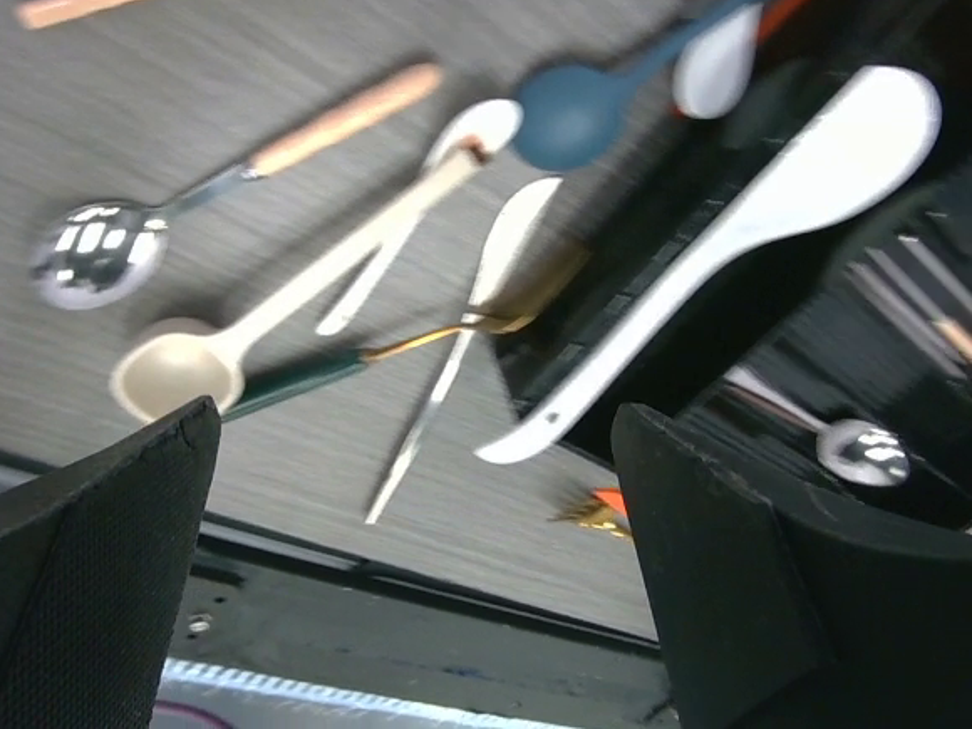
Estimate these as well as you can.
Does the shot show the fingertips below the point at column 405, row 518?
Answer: no
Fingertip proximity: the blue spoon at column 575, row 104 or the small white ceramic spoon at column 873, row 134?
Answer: the blue spoon
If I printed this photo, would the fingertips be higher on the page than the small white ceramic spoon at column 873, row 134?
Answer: no
